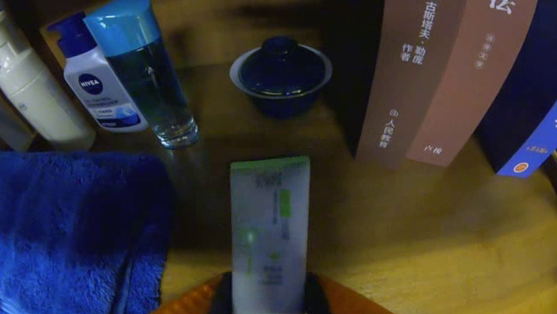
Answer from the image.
Depth to the countertop at (445, 258), please. No need to be exact.
~144 mm

Depth to the blue towel at (58, 241), please. No need to be exact.
~105 mm

Depth to the surface at (362, 208), please. No need to be exact.
~173 mm

Depth to the surface at (58, 218), please. No need to be exact.
~112 mm

Depth to the surface at (154, 89), please. No need to be exact.
~166 mm

